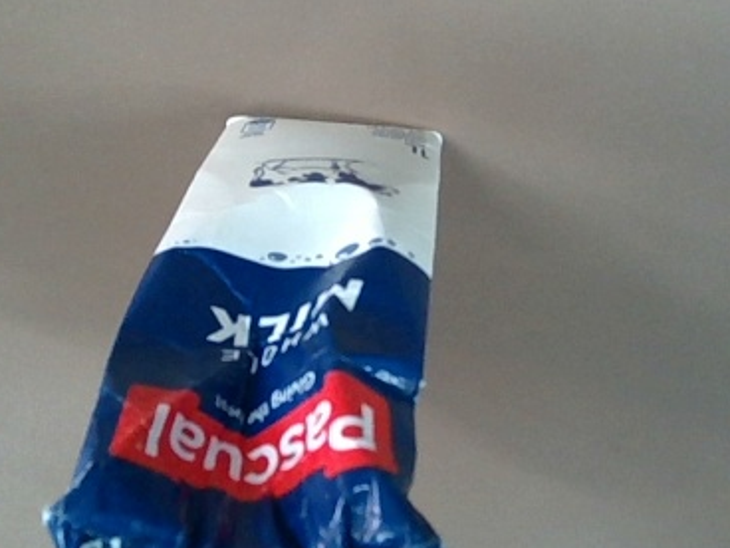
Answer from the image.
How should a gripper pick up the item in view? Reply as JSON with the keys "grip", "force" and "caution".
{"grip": "across the two long sides", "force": "gentle", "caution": "the package is already creased and could crumple"}
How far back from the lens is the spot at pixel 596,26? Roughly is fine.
24 centimeters
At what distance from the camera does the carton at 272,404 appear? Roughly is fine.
13 centimeters
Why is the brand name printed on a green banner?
It's actually on a red banner.
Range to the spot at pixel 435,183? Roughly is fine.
22 centimeters
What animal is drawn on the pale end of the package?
A cow with dark patches is drawn there in outline.
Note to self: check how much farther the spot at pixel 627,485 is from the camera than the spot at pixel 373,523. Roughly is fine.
22 centimeters
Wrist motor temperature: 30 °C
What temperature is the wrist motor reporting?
30 °C
